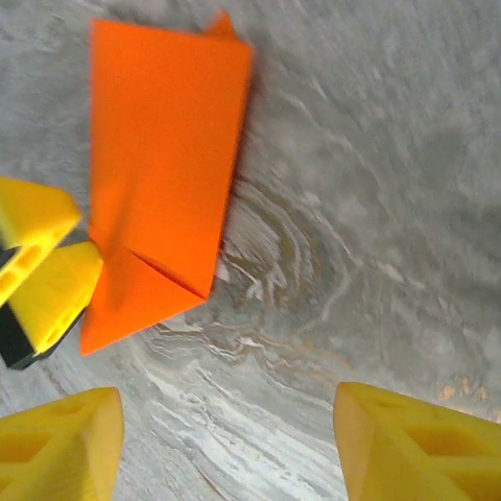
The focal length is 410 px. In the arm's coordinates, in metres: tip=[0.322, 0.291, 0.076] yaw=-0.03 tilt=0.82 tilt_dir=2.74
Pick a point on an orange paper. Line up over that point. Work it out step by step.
Orange paper: at (171, 89)
Where the gripper would land: (350, 336)
Offset right in the picture ≈ -0.076 m
Offset up in the picture ≈ 0.089 m
Picture right, in the arm's axes = (cos(yaw), sin(yaw)) = (cos(-0.03), sin(-0.03)) = (1.000, -0.030)
Picture up, in the arm's axes = (-sin(yaw), cos(yaw)) = (0.030, 1.000)
Move = offset right * picture right + offset up * picture up = -0.076 * (1.000, -0.030) + 0.089 * (0.030, 1.000) = (-0.073, 0.091) m
Target = tip + move = (0.322, 0.291) + (-0.073, 0.091) = (0.249, 0.382) m
Length of the move = sqrt((-0.073)^2 + 0.091^2) = 0.117 m
Lined up before moving (within 0.02 m)? 0.117 >= 0.02, so no
